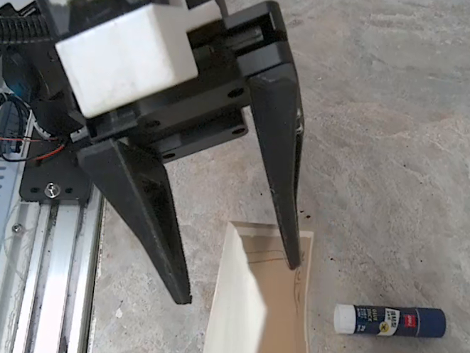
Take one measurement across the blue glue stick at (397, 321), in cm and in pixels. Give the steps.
True span: about 10.2 cm
Endpoints: (333, 319), (445, 323)
Apparent span = sqrt((445 - 333)^2 + (323 - 319)^2) = 112 px
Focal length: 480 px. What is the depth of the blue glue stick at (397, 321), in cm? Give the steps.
Depth = focal length * true span / apparent span = 480 * 10.2 / 112 = 43.7 cm
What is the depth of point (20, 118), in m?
0.526
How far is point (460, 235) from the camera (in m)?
0.503
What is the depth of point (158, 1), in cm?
12.3
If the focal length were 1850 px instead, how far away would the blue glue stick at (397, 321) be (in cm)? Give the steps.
Depth = focal length * true span / apparent span = 1850 * 10.2 / 112 = 168.5 cm
